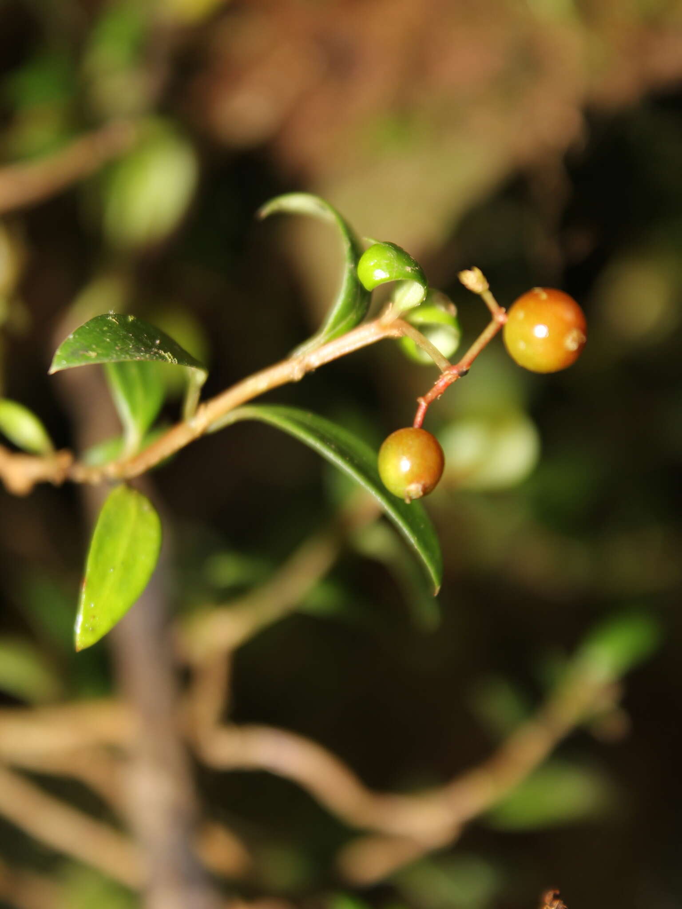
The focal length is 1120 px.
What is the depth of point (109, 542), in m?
0.10
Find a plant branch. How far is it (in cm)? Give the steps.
Location: (477, 346)
Opposite edges: (418, 428), (487, 282)
Span in pixels = sqrt((487 - 418)^2 + (428 - 282)^2) = 161 px
Physical span ≈ 1.3 cm
Distance = focal length * physical span / span in pixels = 1120 * 1.3 / 161 = 9.0 cm
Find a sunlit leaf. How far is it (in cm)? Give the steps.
Location: (354, 468)
Opposite edges: (257, 405), (441, 557)
Span in pixels = sqrt((441 - 257)^2 + (557 - 405)^2) = 239 px
Physical span ≈ 2.1 cm
Distance = focal length * physical span / span in pixels = 1120 * 2.1 / 239 = 9.8 cm
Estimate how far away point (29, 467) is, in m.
0.11
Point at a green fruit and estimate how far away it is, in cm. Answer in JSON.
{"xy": [410, 463], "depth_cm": 8.8}
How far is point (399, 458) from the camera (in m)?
0.09
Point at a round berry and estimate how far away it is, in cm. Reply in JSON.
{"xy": [545, 330], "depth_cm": 8.8}
